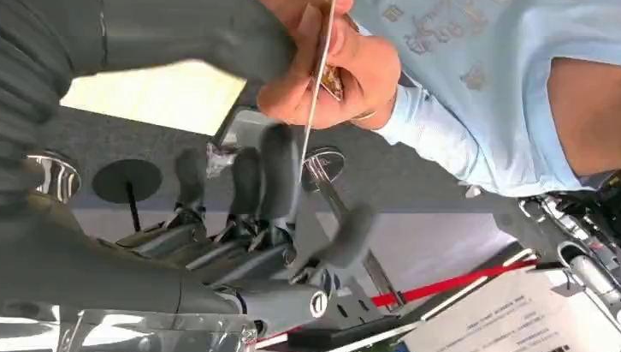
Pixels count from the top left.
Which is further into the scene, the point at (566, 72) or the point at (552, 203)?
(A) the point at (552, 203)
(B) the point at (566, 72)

(A) the point at (552, 203)

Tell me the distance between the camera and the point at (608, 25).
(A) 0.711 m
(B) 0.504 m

(B) 0.504 m

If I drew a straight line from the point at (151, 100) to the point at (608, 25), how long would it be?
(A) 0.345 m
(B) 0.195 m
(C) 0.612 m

(C) 0.612 m

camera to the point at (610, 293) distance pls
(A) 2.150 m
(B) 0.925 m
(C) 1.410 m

(C) 1.410 m

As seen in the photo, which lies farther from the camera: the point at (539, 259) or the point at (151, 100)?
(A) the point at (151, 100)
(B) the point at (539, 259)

(B) the point at (539, 259)

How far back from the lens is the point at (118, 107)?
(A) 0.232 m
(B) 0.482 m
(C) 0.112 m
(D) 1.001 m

(B) 0.482 m

